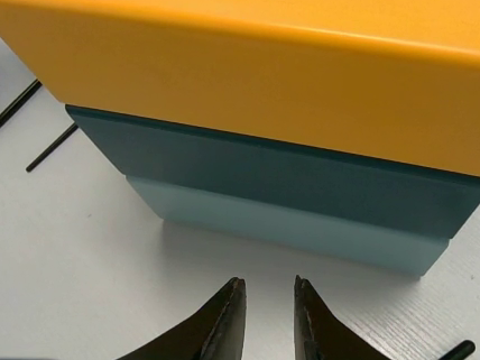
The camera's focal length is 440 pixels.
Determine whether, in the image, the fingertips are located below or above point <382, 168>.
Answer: below
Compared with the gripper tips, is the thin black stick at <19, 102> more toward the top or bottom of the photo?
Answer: top
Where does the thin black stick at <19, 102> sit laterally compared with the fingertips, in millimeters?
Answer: 272 mm to the left
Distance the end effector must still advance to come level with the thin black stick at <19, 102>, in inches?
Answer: roughly 12.2 in
